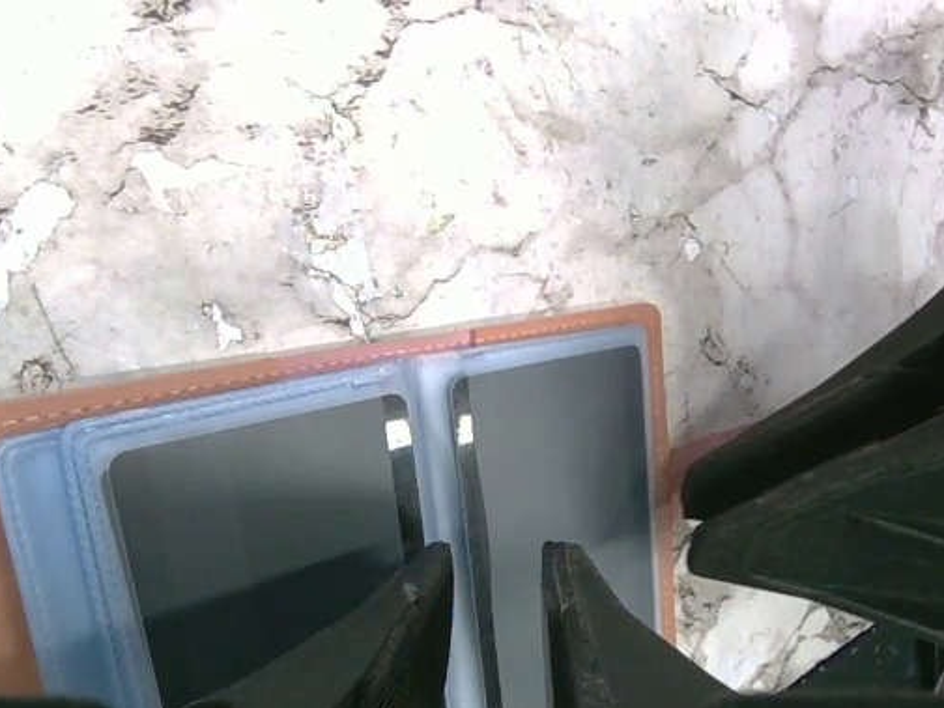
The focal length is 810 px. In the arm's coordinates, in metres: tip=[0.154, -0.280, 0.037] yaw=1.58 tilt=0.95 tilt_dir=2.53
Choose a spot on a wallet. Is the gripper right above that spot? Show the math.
Wallet: at (157, 518)
Spot straight below the gripper: (427, 534)
Error right in the picture ≈ -0.052 m
Error up in the picture ≈ 0.011 m
Picture right, in the arm's axes = (cos(yaw), sin(yaw)) = (cos(1.58), sin(1.58)) = (-0.009, 1.000)
Picture up, in the arm's axes = (-sin(yaw), cos(yaw)) = (-1.000, -0.009)
Move = error right × picture right + error up × picture up = -0.052 × (-0.009, 1.000) + 0.011 × (-1.000, -0.009) = (-0.011, -0.052) m
Goal = tip + move = (0.154, -0.280) + (-0.011, -0.052) = (0.143, -0.332) m
Distance to move = √((-0.011)² + (-0.052)²) = 0.053 m
Lined up (within 0.02 m)? 0.053 ≥ 0.02, so no
